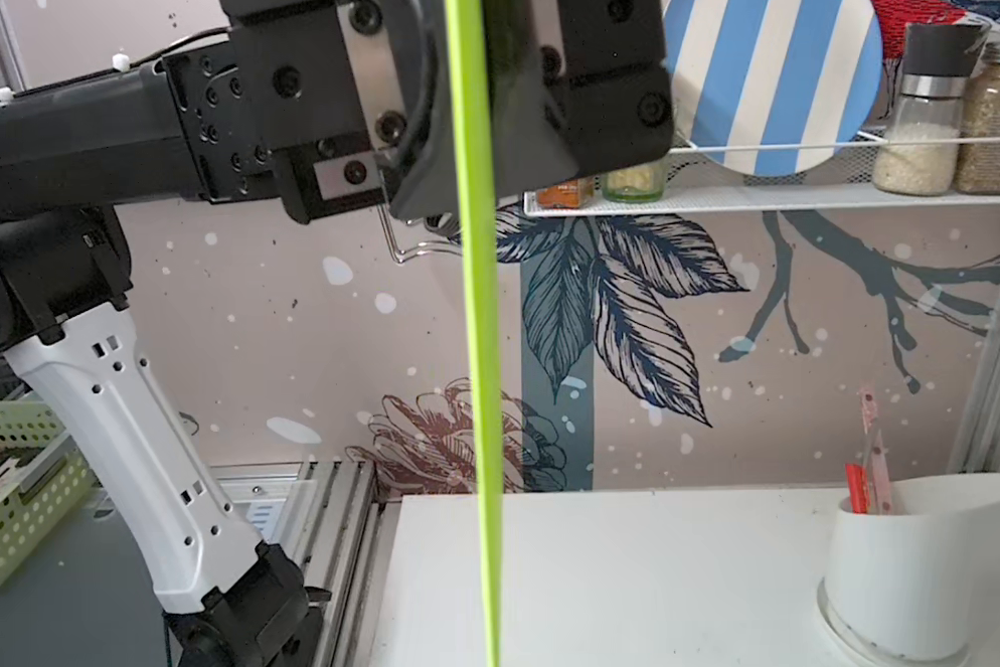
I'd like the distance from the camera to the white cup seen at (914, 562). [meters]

Estimated at 0.502 m.

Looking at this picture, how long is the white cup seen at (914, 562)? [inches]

That's around 6.4 in.

